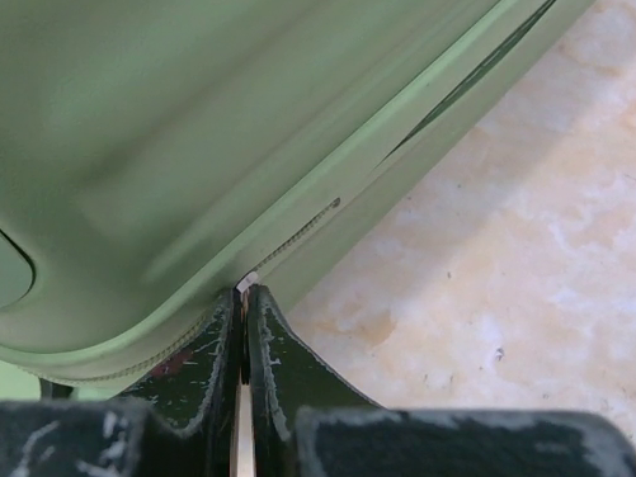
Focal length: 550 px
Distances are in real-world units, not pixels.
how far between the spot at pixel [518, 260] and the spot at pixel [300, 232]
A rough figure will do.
16cm
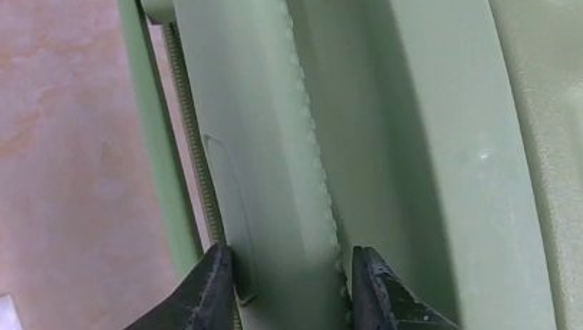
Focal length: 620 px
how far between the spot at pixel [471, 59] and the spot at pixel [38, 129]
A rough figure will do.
28cm
